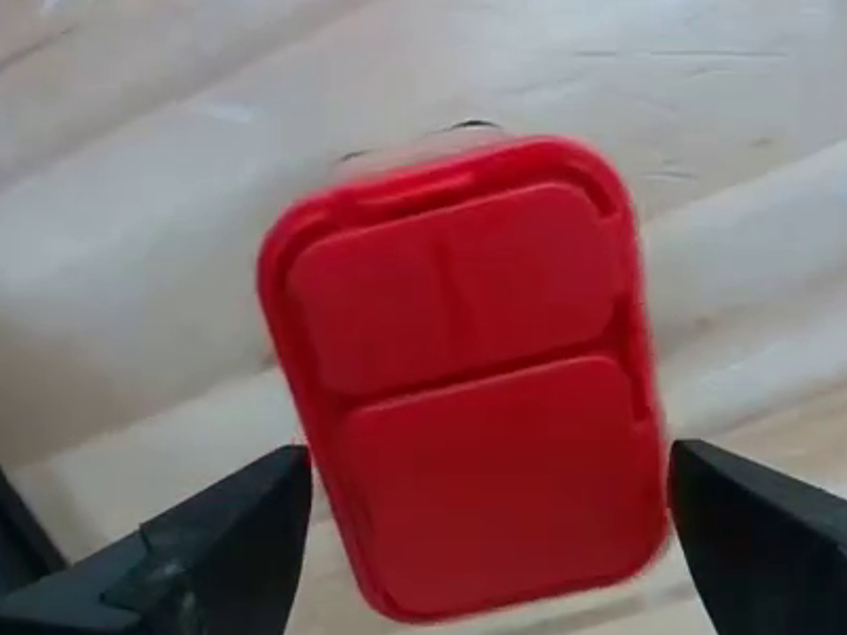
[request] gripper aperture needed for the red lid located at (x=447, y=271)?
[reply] 4.9 cm
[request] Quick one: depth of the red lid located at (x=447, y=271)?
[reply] 8.9 cm
